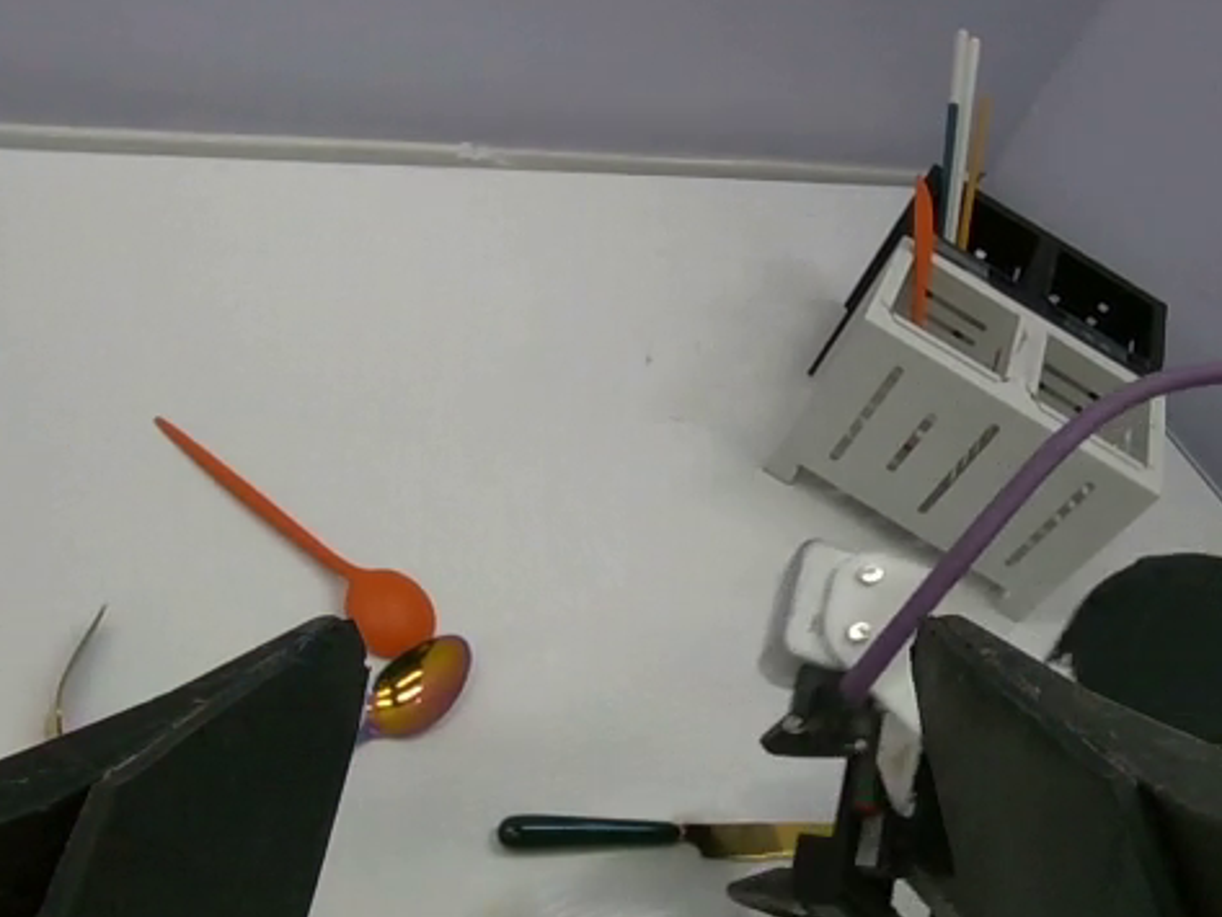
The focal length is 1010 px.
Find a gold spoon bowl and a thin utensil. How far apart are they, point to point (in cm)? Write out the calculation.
Gold spoon bowl: pixel (417, 683), depth ≈ 43.3 cm
Thin utensil: pixel (73, 659), depth ≈ 40.6 cm
Difference in the image plane ≈ 13.4 cm
Depth difference = 43.3 − 40.6 = 2.7 cm
Distance = √(difference in the image plane² + depth difference²) = √(13.4² + 2.7²) = 13.7 cm
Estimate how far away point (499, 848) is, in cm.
42.5
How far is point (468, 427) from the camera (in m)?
0.563
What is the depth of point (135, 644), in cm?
42.2
